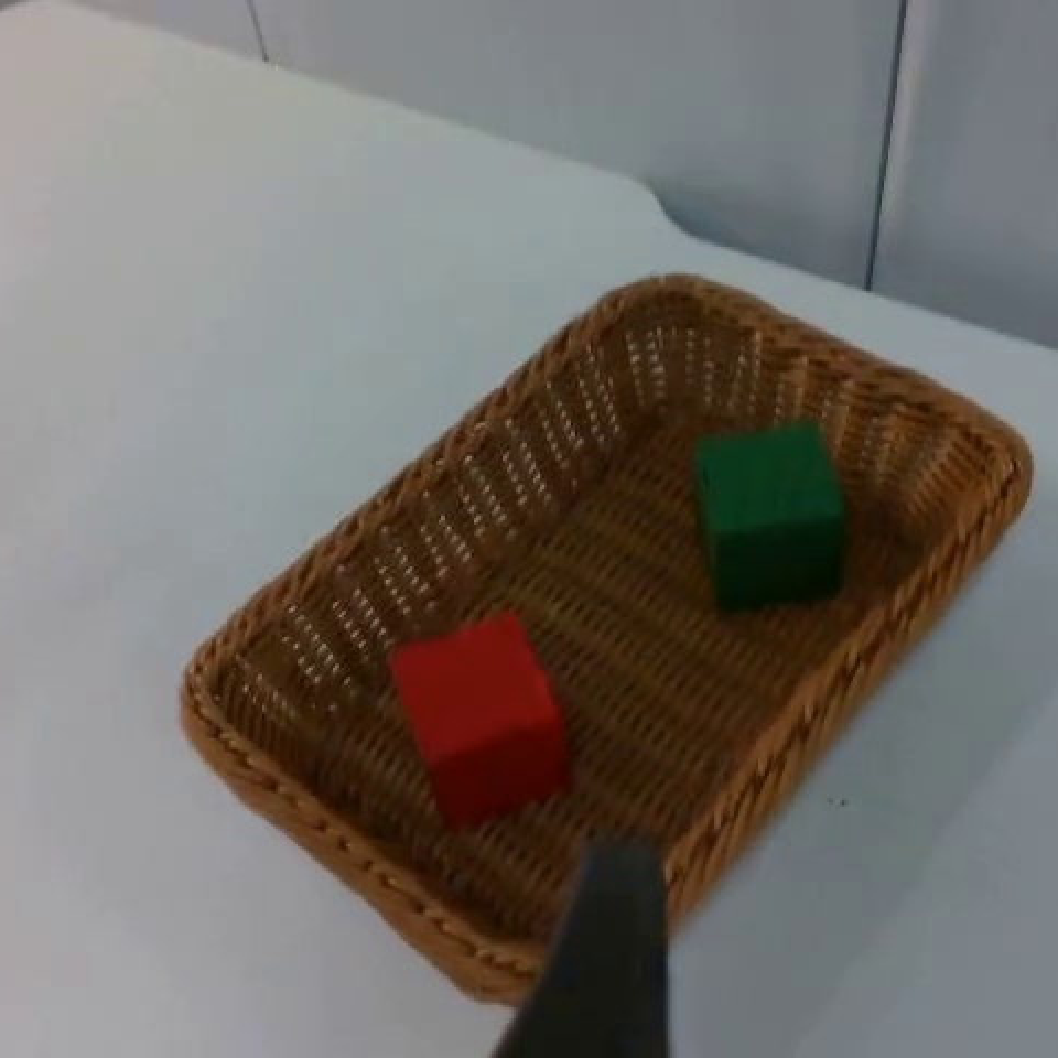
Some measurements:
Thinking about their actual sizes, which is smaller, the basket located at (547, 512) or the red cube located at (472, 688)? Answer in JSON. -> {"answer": "red cube"}
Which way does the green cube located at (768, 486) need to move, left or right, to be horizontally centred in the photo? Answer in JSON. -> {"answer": "left"}
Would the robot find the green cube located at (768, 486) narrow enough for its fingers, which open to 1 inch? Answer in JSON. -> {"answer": false}
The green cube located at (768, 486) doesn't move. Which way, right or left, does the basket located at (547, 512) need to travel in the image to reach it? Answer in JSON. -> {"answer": "right"}
